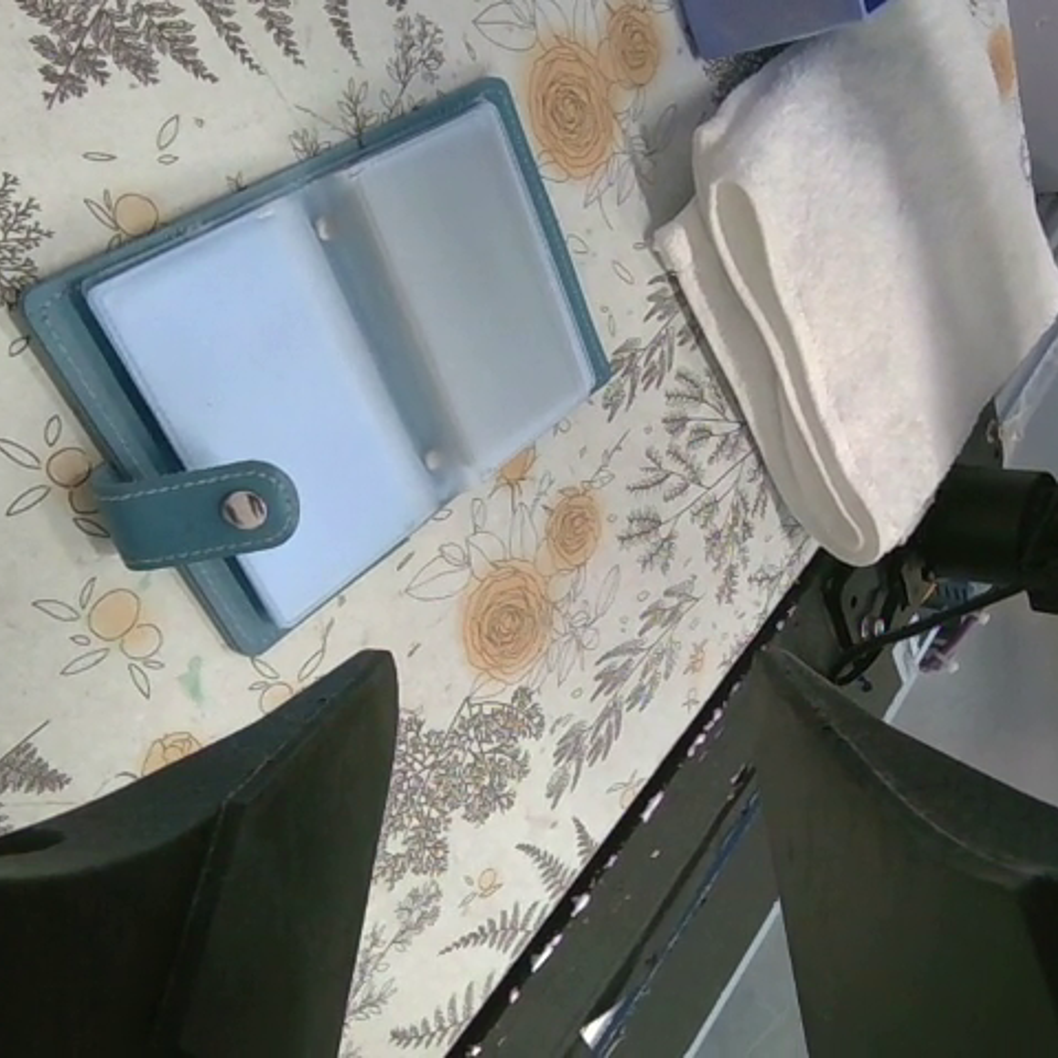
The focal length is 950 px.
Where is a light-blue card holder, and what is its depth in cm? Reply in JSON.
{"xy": [316, 351], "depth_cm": 24.4}
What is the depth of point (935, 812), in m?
0.082
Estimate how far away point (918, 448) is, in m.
0.420
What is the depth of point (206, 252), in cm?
22.3
